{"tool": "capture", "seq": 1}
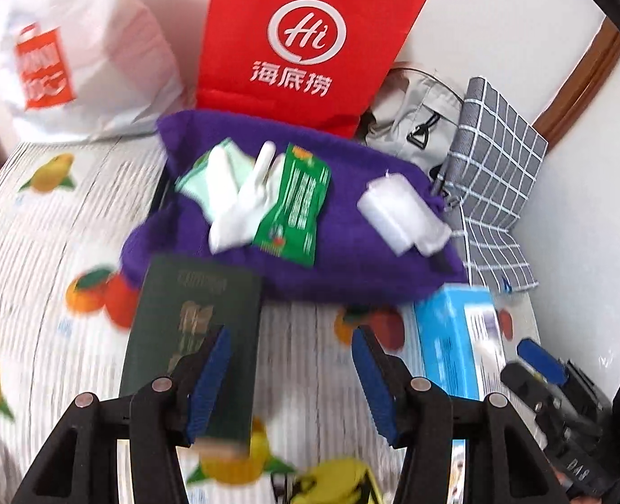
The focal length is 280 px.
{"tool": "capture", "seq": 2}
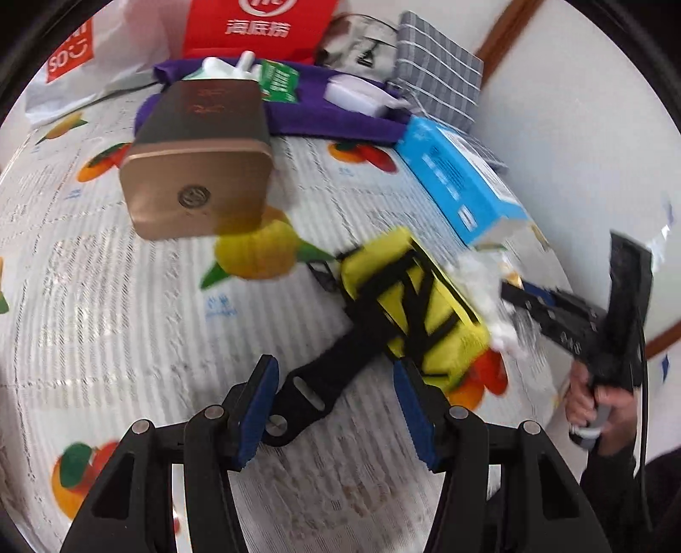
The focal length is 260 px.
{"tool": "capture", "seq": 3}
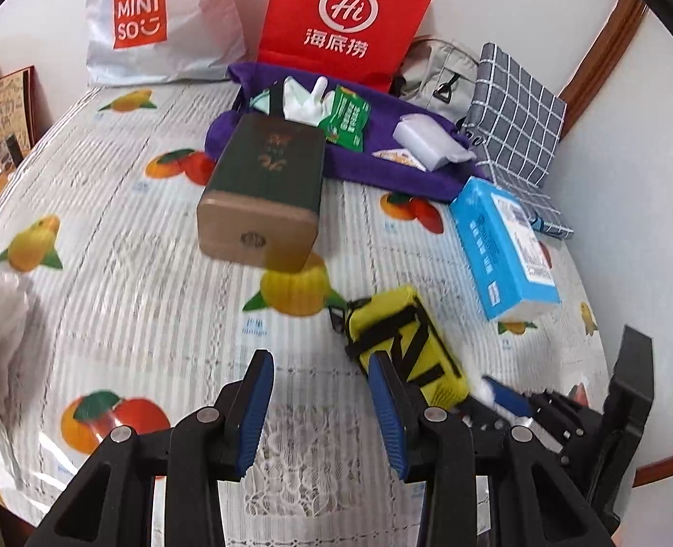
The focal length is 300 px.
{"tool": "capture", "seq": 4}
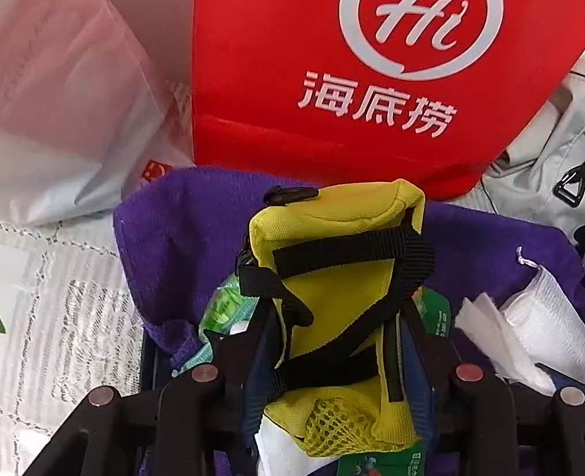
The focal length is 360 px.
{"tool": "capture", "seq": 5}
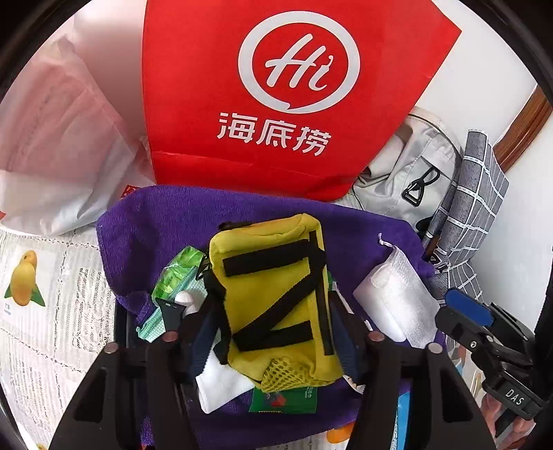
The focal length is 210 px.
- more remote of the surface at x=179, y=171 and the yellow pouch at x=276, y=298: The surface at x=179, y=171
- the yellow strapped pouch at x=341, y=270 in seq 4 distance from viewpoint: 11.8 cm
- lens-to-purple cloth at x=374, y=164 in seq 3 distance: 29.5 cm
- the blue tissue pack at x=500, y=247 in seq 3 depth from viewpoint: 26.6 cm
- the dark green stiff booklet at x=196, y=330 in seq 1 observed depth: 14.5 cm
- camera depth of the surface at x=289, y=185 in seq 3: 19.2 cm
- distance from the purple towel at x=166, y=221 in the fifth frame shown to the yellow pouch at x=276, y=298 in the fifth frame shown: 12.1 cm
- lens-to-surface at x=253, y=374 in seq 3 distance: 9.6 cm
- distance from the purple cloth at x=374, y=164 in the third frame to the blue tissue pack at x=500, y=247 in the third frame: 15.4 cm
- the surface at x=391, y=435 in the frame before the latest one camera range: 9.3 cm
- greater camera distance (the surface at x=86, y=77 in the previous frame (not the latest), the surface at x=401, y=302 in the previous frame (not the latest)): The surface at x=86, y=77 in the previous frame (not the latest)
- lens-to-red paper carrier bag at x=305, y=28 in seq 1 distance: 23.2 cm
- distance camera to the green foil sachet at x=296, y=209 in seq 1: 25.7 cm
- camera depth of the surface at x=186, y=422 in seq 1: 6.0 cm
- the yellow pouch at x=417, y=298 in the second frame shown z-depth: 15.6 cm
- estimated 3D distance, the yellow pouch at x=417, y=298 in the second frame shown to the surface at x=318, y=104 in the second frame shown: 29.9 cm
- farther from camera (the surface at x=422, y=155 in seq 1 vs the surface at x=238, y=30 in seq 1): The surface at x=422, y=155 in seq 1
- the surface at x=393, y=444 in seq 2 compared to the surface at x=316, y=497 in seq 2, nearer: The surface at x=316, y=497 in seq 2
